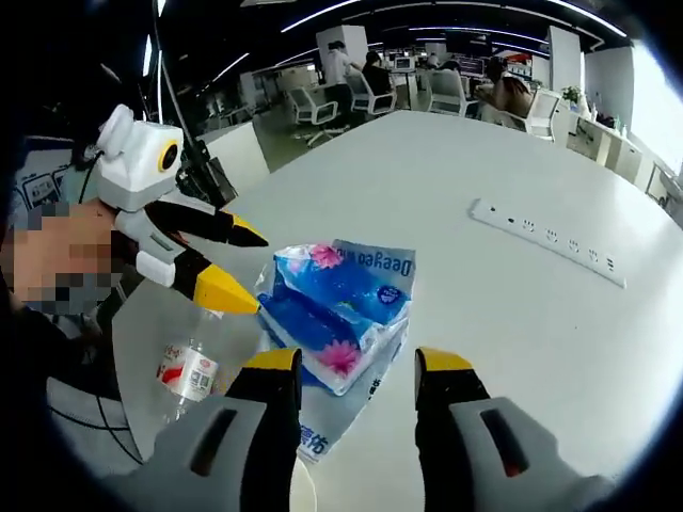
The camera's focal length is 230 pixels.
What distance separates the point at (308, 169) from the camera? Round it.
48 cm
I'm wondering how far the point at (479, 281) is from the point at (509, 117). Round it.
220 cm
The point at (240, 352) vs the point at (281, 124), which is nearer the lens?
the point at (240, 352)
Estimate the distance from the camera to the point at (239, 188). Round it.
171 cm
Which of the two, the point at (509, 117) or the point at (305, 166), is further from the camera?
the point at (509, 117)
How far from the camera would you say the point at (479, 281) is? Round it.
21 cm
